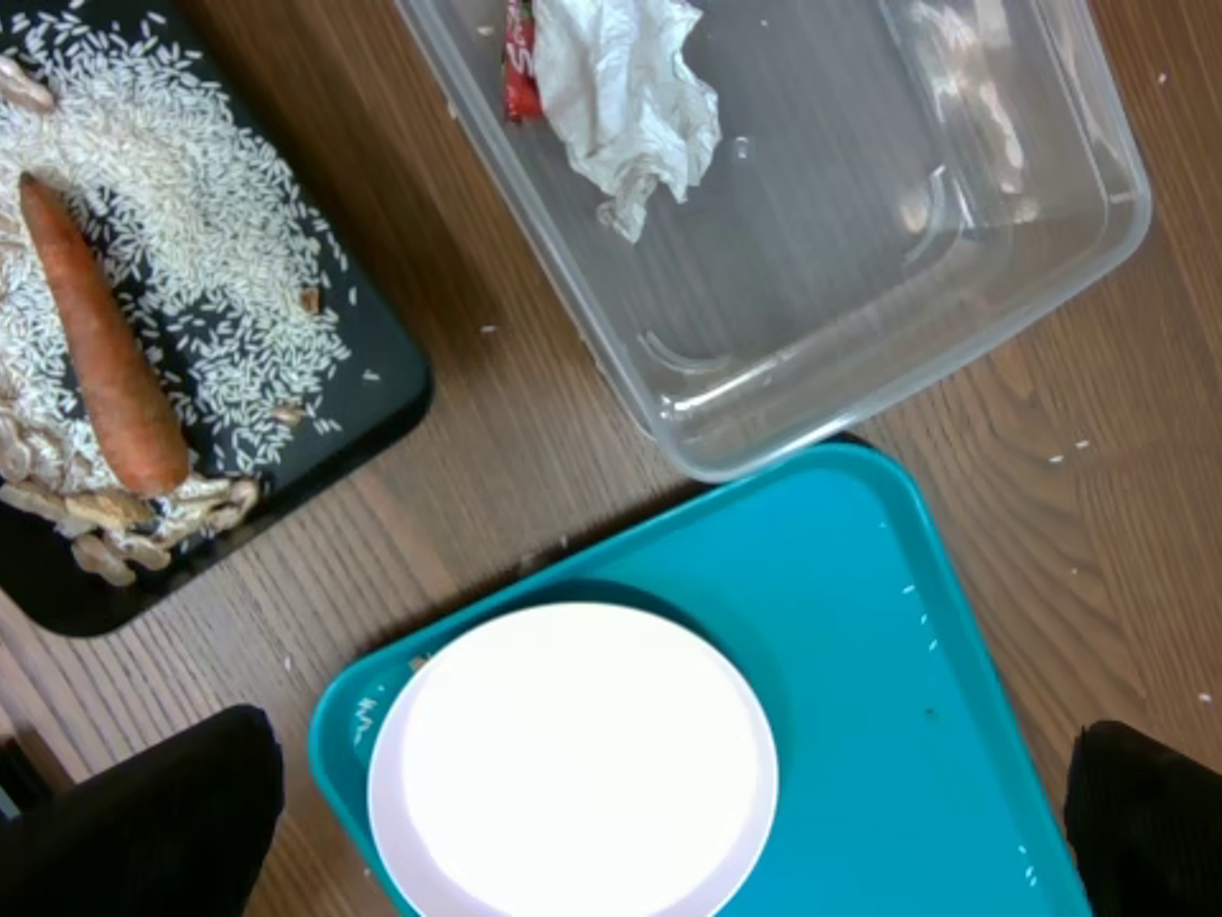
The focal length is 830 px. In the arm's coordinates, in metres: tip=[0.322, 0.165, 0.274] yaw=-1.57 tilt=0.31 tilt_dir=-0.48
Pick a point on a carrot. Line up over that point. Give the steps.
Carrot: pixel (128, 406)
Spot straight below the gripper: (583, 426)
Offset right in the image ≈ -0.173 m
Offset up in the image ≈ 0.013 m
Image right, in the arm's axes = (cos(yaw), sin(yaw)) = (cos(-1.57), sin(-1.57)) = (0.001, -1.000)
Image up, in the arm's axes = (-sin(yaw), cos(yaw)) = (1.000, 0.001)
Move = offset right * image right + offset up * image up = -0.173 * (0.001, -1.000) + 0.013 * (1.000, 0.001) = (0.013, 0.173) m
Target = tip + move = (0.322, 0.165) + (0.013, 0.173) = (0.335, 0.338) m
Length of the move = sqrt(0.013^2 + 0.173^2) = 0.173 m
Lined up before the move (within 0.02 m)? 0.173 >= 0.02, so no
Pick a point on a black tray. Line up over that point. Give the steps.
Black tray: pixel (72, 602)
Spot straight below the gripper: (583, 426)
Offset right in the image ≈ -0.210 m
Offset up in the image ≈ -0.070 m
Image right, in the arm's axes = (cos(yaw), sin(yaw)) = (cos(-1.57), sin(-1.57)) = (0.001, -1.000)
Image up, in the arm's axes = (-sin(yaw), cos(yaw)) = (1.000, 0.001)
Move = offset right * image right + offset up * image up = -0.210 * (0.001, -1.000) + (-0.070) * (1.000, 0.001) = (-0.070, 0.210) m
Target = tip + move = (0.322, 0.165) + (-0.070, 0.210) = (0.252, 0.375) m
Length of the move = sqrt((-0.070)^2 + 0.210^2) = 0.221 m
Lined up before the move (within 0.02 m)? 0.221 >= 0.02, so no
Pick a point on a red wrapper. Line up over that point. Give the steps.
Red wrapper: pixel (525, 110)
Spot straight below the gripper: (583, 426)
Offset right in the image ≈ -0.022 m
Offset up in the image ≈ 0.127 m
Image right, in the arm's axes = (cos(yaw), sin(yaw)) = (cos(-1.57), sin(-1.57)) = (0.001, -1.000)
Image up, in the arm's axes = (-sin(yaw), cos(yaw)) = (1.000, 0.001)
Move = offset right * image right + offset up * image up = -0.022 * (0.001, -1.000) + 0.127 * (1.000, 0.001) = (0.127, 0.022) m
Target = tip + move = (0.322, 0.165) + (0.127, 0.022) = (0.449, 0.187) m
Length of the move = sqrt(0.127^2 + 0.022^2) = 0.129 m
Lined up before the move (within 0.02 m)? 0.129 >= 0.02, so no
